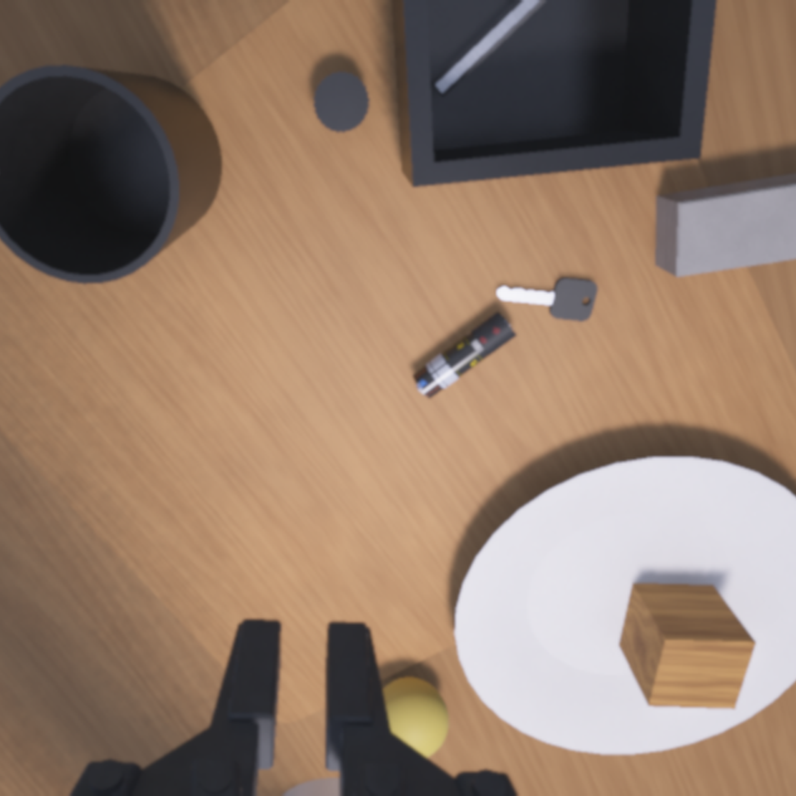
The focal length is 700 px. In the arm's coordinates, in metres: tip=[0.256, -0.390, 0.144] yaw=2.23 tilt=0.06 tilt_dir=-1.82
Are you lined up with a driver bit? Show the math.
Driver bit: pixel (485, 43)
Going straight down, the gripper lands at: (331, 313)
Error right in the image ~ 0.055 m
Error up in the image ~ 0.115 m
Image right, in the arm's axes = (cos(yaw), sin(yaw)) = (cos(2.23), sin(2.23)) = (-0.612, 0.790)
Image up, in the arm's axes = (-sin(yaw), cos(yaw)) = (-0.790, -0.612)
Move = error right * image right + error up * image up = 0.055 * (-0.612, 0.790) + 0.115 * (-0.790, -0.612) = (-0.125, -0.027) m
Target = tip + move = (0.256, -0.390) + (-0.125, -0.027) = (0.131, -0.417) m
Distance to move = sqrt((-0.125)**2 + (-0.027)**2) = 0.128 m
Lined up (within 0.02 m)? 0.128 >= 0.02, so no
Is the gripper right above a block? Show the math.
Block: pixel (753, 223)
Going straight down, the gripper lands at: (331, 313)
Error right in the image ~ 0.169 m
Error up in the image ~ 0.054 m
Image right, in the arm's axes = (cos(yaw), sin(yaw)) = (cos(2.23), sin(2.23)) = (-0.612, 0.790)
Image up, in the arm's axes = (-sin(yaw), cos(yaw)) = (-0.790, -0.612)
Move = error right * image right + error up * image up = 0.169 * (-0.612, 0.790) + 0.054 * (-0.790, -0.612) = (-0.146, 0.100) m
Target = tip + move = (0.256, -0.390) + (-0.146, 0.100) = (0.110, -0.290) m
Distance to move = sqrt((-0.146)**2 + 0.100**2) = 0.177 m
Lined up (within 0.02 m)? 0.177 >= 0.02, so no
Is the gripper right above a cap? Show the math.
Cap: pixel (340, 101)
Going straight down, the gripper lands at: (331, 313)
Error right in the image ~ 0.000 m
Error up in the image ~ 0.091 m
Image right, in the arm's axes = (cos(yaw), sin(yaw)) = (cos(2.23), sin(2.23)) = (-0.612, 0.790)
Image up, in the arm's axes = (-sin(yaw), cos(yaw)) = (-0.790, -0.612)
Move = error right * image right + error up * image up = 0.000 * (-0.612, 0.790) + 0.091 * (-0.790, -0.612) = (-0.072, -0.056) m
Target = tip + move = (0.256, -0.390) + (-0.072, -0.056) = (0.184, -0.446) m
Distance to move = sqrt((-0.072)**2 + (-0.056)**2) = 0.091 m
Lined up (within 0.02 m)? 0.091 >= 0.02, so no
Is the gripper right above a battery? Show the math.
Battery: pixel (463, 355)
Going straight down, the gripper lands at: (331, 313)
Error right in the image ~ 0.062 m
Error up in the image ~ -0.014 m
Image right, in the arm's axes = (cos(yaw), sin(yaw)) = (cos(2.23), sin(2.23)) = (-0.612, 0.790)
Image up, in the arm's axes = (-sin(yaw), cos(yaw)) = (-0.790, -0.612)
Move = error right * image right + error up * image up = 0.062 * (-0.612, 0.790) + (-0.014) * (-0.790, -0.612) = (-0.027, 0.058) m
Target = tip + move = (0.256, -0.390) + (-0.027, 0.058) = (0.229, -0.332) m
Distance to move = sqrt((-0.027)**2 + 0.058**2) = 0.064 m
Lined up (within 0.02 m)? 0.064 >= 0.02, so no
